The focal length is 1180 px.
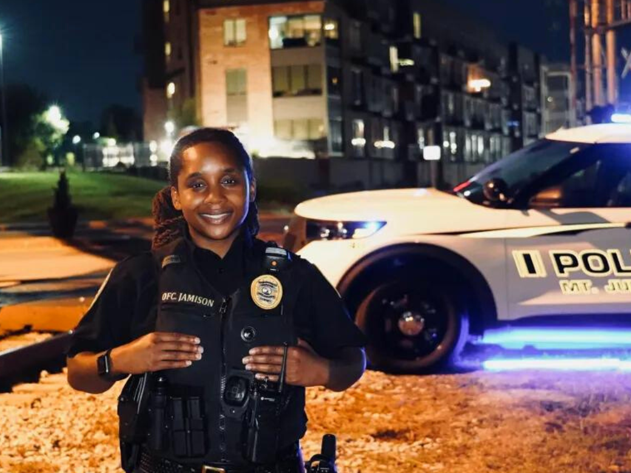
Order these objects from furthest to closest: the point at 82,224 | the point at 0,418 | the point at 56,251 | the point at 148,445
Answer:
the point at 82,224 → the point at 56,251 → the point at 0,418 → the point at 148,445

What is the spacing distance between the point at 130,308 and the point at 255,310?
1.17 feet

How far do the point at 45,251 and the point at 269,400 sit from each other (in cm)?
1952

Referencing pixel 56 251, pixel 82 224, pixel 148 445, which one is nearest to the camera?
pixel 148 445

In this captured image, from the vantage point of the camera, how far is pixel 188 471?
2.75 m

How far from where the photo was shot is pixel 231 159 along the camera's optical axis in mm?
2868

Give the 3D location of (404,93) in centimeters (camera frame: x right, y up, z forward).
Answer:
(590, 943, 7797)

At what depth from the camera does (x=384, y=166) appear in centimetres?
7304

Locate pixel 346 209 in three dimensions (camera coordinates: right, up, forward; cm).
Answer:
(21, 18, 803)

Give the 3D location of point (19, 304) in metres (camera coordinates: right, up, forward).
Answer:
(-2.88, -0.67, 11.41)

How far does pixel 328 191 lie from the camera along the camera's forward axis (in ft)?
189

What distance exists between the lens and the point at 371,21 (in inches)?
2820

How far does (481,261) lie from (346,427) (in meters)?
1.73

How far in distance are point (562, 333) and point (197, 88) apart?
56.4 m

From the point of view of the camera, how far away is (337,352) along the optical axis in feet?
9.75

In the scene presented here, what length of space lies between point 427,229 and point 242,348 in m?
5.17

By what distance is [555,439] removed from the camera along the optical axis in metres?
6.26

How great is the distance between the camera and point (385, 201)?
26.7ft

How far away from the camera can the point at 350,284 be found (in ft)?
25.5

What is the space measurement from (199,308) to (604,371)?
5.81 metres

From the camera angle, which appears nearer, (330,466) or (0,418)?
(330,466)

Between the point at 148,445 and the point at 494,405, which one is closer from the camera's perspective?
the point at 148,445

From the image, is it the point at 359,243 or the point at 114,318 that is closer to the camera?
the point at 114,318
